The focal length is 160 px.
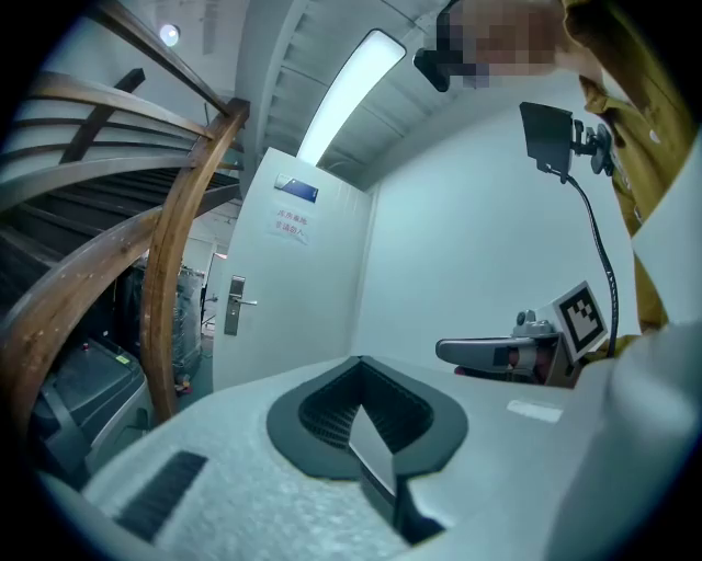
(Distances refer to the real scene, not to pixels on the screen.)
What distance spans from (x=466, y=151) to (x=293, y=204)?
1.065 m

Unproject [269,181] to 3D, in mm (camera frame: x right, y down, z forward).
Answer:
(-528, -615, 882)

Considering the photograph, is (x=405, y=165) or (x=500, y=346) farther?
(x=405, y=165)

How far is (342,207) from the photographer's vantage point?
1.165 m

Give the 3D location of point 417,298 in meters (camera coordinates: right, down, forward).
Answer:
(0.323, 0.099, 0.808)

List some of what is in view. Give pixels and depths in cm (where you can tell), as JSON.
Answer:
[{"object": "blue label", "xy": [297, 190], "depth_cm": 98.2}, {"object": "strip light", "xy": [351, 93]}]

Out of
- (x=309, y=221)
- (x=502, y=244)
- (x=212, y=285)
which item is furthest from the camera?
(x=212, y=285)

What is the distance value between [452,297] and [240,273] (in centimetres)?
108.3

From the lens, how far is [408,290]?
2.830 ft

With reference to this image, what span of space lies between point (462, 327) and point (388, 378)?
0.690 m

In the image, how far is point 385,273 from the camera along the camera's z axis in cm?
103.4

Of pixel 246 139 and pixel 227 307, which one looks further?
pixel 246 139

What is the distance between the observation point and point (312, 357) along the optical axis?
3.446 ft

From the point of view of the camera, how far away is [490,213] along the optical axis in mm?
556

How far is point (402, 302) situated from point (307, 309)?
587 millimetres

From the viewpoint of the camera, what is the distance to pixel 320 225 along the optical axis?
1078 millimetres

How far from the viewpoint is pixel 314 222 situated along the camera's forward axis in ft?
3.455

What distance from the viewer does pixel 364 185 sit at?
58.05 inches
